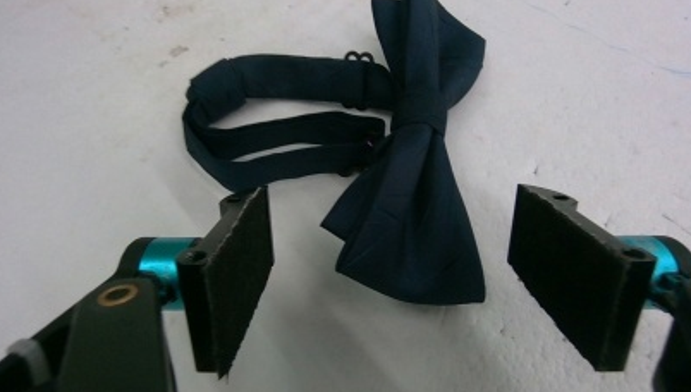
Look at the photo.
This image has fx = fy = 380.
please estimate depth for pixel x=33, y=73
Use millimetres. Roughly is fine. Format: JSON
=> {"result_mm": 175}
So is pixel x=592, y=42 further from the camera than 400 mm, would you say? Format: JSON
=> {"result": false}
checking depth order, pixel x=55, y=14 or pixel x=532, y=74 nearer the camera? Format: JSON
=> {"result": "pixel x=532, y=74"}
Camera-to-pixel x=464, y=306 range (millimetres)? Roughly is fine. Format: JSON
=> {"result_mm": 116}
